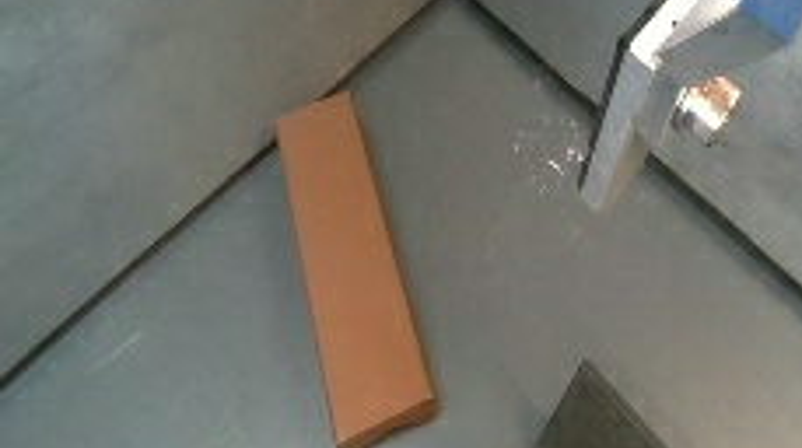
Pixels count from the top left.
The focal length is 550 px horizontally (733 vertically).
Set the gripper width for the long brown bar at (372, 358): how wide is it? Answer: 4.3 cm
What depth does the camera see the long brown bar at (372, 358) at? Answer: 26.0 cm
